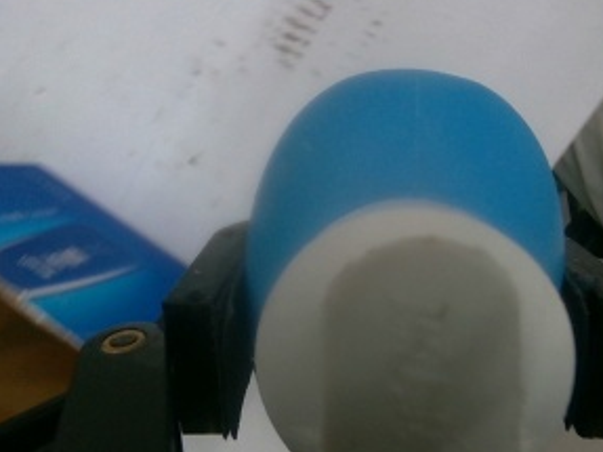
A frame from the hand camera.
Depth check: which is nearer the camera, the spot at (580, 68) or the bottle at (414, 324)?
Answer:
bottle at (414, 324)
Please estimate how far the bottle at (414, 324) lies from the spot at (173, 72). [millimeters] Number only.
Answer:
396
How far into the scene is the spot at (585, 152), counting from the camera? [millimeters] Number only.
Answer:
487
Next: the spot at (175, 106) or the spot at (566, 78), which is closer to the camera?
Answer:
spot at (566, 78)
